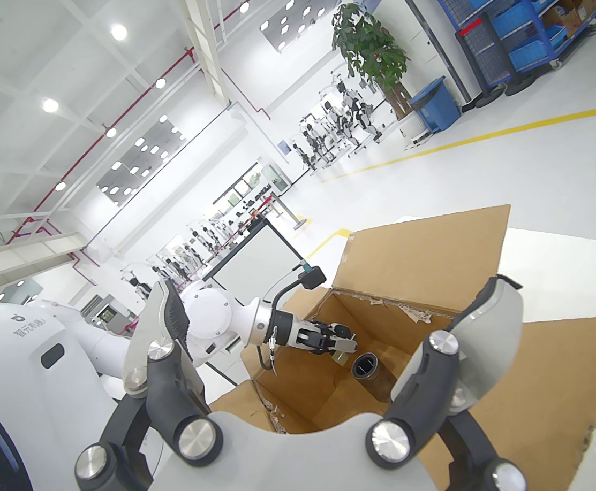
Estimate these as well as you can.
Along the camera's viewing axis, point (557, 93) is 2.02 metres out.
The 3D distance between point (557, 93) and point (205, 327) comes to 3.18 metres.
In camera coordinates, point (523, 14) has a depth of 2.09 metres.
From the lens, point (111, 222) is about 5.94 metres away.
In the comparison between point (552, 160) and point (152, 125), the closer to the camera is point (552, 160).
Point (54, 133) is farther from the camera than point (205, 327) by 3.91 metres.
